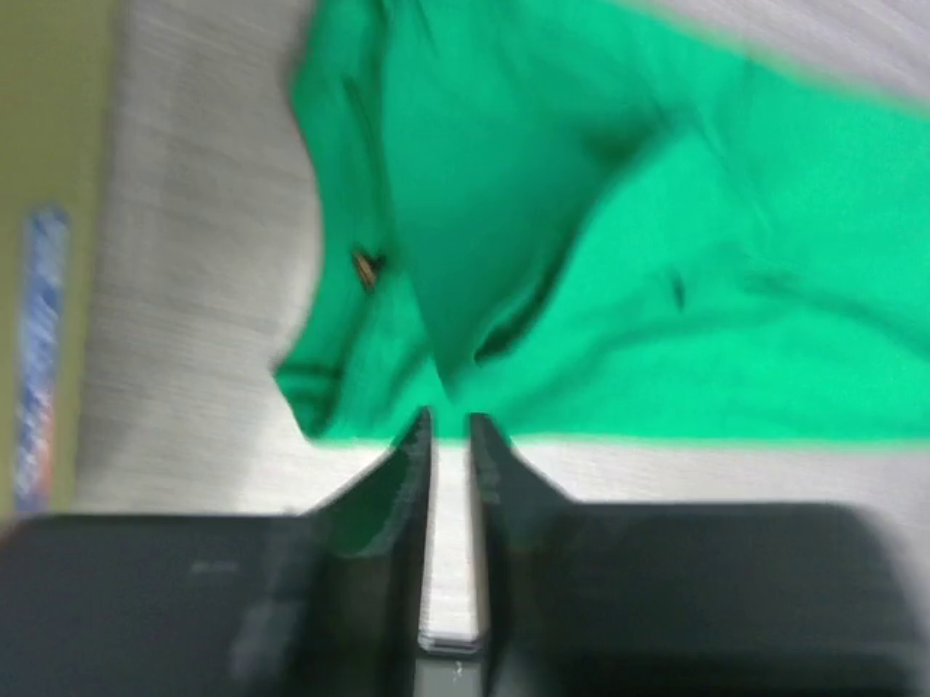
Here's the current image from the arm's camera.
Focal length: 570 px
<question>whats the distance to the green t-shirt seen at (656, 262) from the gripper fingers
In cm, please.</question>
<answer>17.7 cm</answer>
